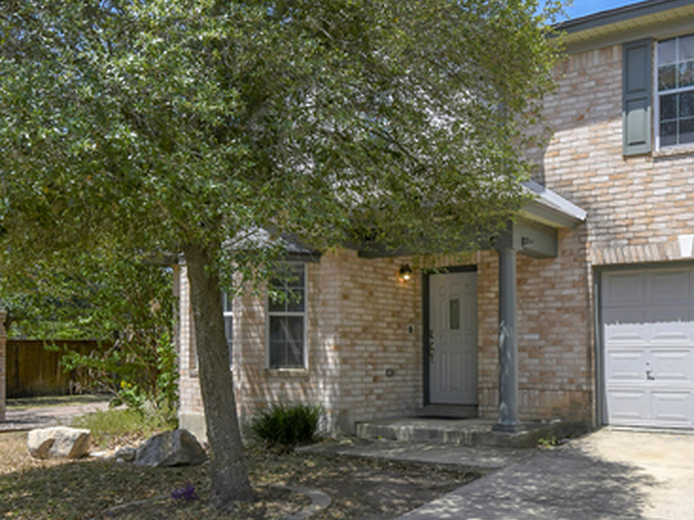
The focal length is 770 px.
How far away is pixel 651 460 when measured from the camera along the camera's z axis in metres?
8.50

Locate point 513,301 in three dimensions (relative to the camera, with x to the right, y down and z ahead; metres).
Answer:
(2.19, 0.55, 10.02)

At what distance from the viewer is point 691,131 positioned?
34.2ft

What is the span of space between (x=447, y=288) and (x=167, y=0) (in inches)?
303

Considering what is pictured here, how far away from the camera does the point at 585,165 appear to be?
1115 centimetres

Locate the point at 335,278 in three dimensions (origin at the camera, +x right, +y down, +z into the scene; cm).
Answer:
(-15, 27, 1095)

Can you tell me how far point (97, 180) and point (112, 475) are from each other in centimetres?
488

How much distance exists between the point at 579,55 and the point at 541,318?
3.91 metres

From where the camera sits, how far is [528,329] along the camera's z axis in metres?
11.3

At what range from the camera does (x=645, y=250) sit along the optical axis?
34.3 ft

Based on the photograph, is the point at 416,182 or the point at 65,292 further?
the point at 65,292

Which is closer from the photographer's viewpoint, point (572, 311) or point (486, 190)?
point (486, 190)

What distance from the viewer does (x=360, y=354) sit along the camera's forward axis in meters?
11.1

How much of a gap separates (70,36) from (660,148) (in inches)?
310

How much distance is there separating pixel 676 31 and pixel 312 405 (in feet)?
23.8

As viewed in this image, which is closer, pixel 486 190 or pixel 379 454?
pixel 486 190

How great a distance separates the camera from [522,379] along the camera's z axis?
11324mm

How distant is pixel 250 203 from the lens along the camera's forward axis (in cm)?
556

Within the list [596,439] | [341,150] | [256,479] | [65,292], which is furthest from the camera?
[65,292]

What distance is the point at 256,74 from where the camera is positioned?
624 cm

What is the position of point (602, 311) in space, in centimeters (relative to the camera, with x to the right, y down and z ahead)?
(369, 74, 1093)

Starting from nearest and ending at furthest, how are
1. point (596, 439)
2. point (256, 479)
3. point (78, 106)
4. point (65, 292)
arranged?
point (78, 106)
point (256, 479)
point (596, 439)
point (65, 292)

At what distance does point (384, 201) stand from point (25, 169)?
3.29 m
